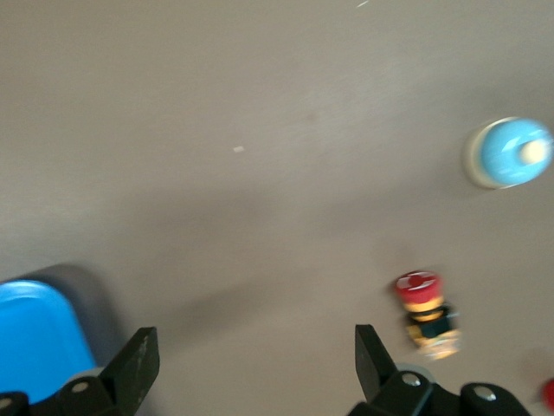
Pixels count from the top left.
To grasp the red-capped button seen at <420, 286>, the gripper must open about 40mm.
